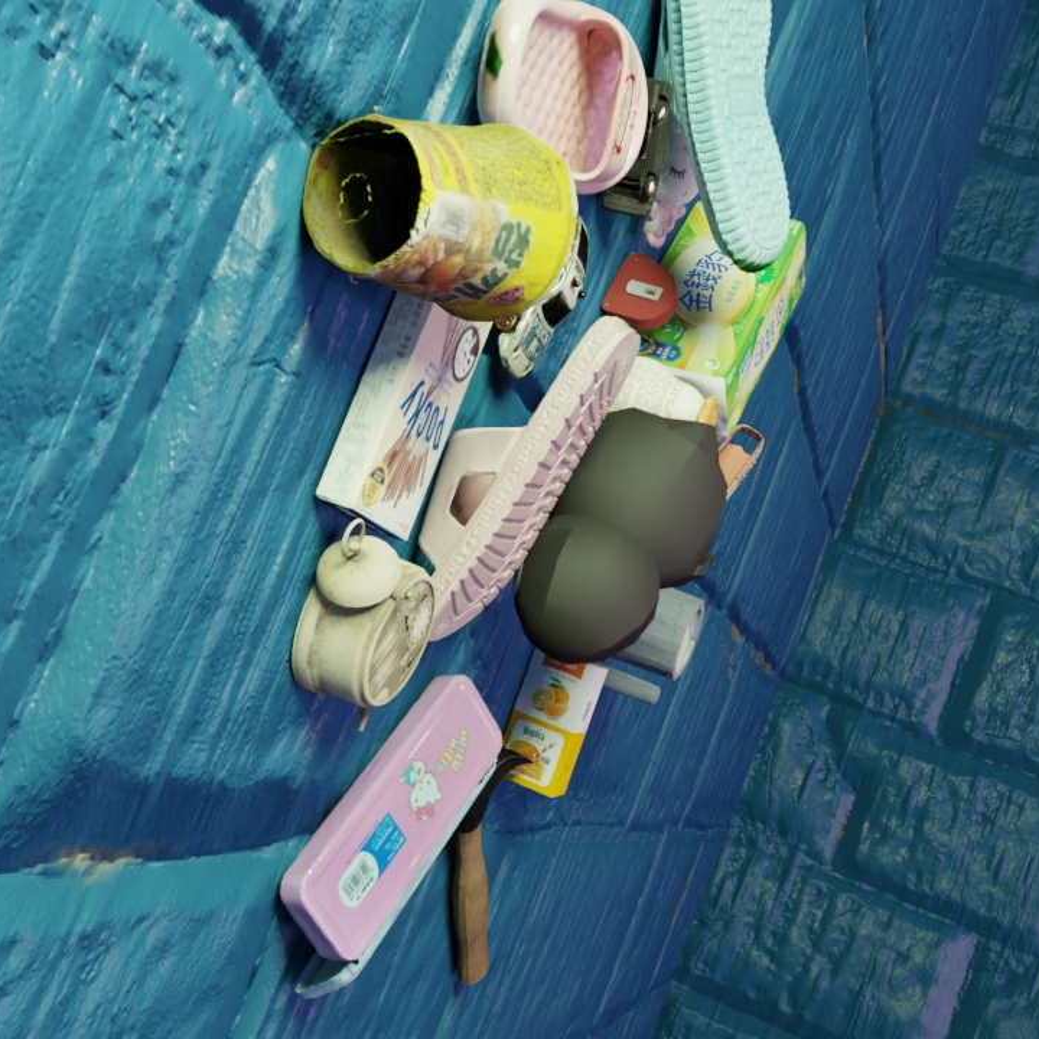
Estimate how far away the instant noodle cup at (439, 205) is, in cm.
62.3
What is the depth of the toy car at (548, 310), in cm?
85.1
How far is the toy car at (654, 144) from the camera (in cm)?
90.7
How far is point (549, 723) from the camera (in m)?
1.124
